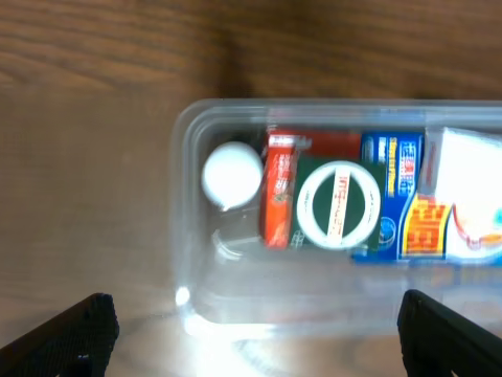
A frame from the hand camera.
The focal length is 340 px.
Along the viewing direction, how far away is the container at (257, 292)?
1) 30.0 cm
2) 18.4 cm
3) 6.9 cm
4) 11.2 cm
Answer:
1
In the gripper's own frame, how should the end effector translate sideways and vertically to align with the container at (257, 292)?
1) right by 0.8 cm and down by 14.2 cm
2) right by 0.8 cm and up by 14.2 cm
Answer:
1
